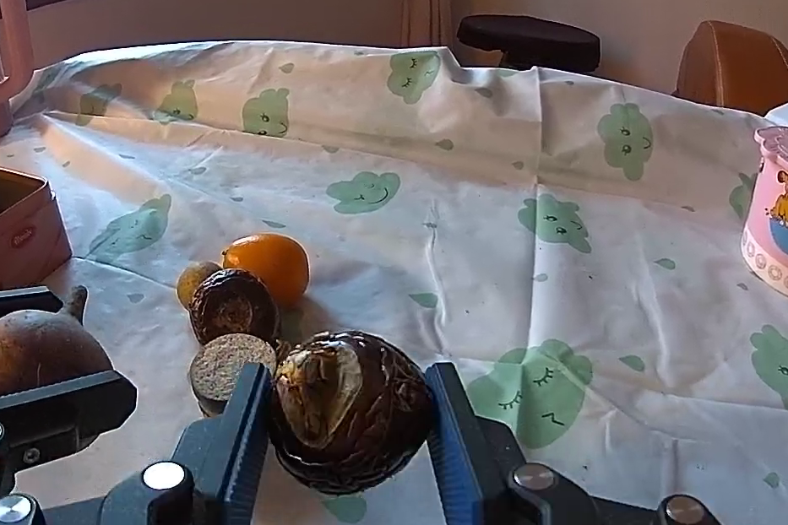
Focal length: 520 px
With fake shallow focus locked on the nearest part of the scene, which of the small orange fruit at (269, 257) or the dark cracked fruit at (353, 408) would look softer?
the small orange fruit
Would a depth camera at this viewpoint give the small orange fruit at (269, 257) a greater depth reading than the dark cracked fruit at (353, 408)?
yes
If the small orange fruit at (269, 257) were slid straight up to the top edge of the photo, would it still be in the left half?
yes
